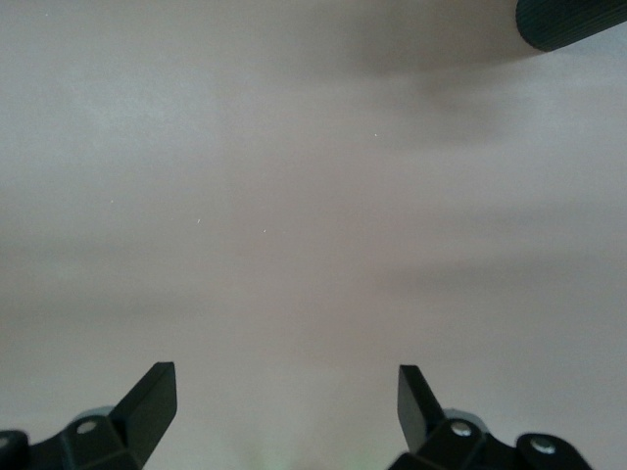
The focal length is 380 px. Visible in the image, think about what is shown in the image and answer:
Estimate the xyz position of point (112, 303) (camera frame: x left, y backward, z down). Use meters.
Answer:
(0.321, -0.594, 0.105)

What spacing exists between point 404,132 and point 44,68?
50.2 cm

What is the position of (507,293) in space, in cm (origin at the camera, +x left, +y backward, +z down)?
(-29.1, -57.1, 8.6)

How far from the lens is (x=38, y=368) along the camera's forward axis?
0.625 meters

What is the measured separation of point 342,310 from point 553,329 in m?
0.328

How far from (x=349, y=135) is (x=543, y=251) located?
33.2cm

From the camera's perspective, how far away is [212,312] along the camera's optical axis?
593 millimetres

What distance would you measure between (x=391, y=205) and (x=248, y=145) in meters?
0.220

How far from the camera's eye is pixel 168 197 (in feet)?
1.813

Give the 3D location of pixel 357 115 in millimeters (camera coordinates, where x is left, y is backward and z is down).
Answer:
(-56, -519, -167)

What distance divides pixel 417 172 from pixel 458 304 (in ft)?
0.692

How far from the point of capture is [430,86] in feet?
1.665

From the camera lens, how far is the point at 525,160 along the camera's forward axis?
52.6 centimetres

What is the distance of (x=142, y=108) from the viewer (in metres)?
0.524

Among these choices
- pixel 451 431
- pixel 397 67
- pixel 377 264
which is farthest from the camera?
pixel 377 264

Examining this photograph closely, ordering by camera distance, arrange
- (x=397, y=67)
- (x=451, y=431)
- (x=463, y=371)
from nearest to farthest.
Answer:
(x=451, y=431) < (x=397, y=67) < (x=463, y=371)

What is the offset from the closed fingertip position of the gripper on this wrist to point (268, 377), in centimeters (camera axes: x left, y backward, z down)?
(6.6, -45.3, 17.0)

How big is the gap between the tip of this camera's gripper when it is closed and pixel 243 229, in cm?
41.4

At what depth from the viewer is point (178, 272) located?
0.579m

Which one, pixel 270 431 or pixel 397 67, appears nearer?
pixel 397 67

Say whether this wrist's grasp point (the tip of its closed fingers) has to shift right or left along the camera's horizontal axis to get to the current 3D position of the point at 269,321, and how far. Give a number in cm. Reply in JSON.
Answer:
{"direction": "left", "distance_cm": 6.1}

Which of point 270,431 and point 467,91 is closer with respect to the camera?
point 467,91

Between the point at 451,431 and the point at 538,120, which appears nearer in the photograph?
the point at 451,431

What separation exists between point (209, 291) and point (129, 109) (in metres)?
0.285

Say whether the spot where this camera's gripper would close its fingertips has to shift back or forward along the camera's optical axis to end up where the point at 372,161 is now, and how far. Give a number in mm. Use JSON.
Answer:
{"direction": "forward", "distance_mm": 368}

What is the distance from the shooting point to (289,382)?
0.617 m

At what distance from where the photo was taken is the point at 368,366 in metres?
0.606
